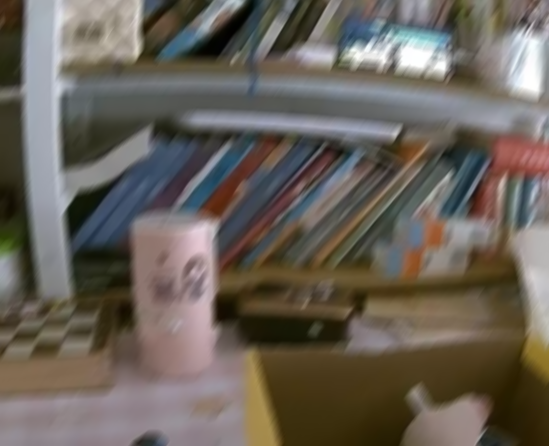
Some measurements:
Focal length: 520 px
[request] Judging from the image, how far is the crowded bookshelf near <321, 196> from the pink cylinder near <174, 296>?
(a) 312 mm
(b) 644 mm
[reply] (a)
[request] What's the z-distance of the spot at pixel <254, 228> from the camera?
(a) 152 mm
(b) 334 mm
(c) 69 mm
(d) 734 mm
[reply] (d)
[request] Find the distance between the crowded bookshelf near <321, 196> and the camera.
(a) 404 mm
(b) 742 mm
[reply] (b)
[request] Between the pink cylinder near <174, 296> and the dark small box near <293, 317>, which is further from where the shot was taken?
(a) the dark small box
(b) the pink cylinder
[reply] (a)
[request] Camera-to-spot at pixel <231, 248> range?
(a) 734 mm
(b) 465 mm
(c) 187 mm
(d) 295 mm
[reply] (a)
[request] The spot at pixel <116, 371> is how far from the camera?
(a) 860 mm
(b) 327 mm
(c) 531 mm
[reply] (c)
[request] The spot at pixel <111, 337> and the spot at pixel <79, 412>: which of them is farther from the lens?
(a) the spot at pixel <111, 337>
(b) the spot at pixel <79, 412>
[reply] (a)
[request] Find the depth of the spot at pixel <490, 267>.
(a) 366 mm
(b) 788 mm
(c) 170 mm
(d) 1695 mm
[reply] (b)
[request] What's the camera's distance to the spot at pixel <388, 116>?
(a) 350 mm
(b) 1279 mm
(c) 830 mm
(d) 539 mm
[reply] (c)
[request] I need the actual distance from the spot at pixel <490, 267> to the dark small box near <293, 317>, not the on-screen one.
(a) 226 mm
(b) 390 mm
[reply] (b)
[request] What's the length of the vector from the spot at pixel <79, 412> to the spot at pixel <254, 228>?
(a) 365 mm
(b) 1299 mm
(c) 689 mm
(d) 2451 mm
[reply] (a)
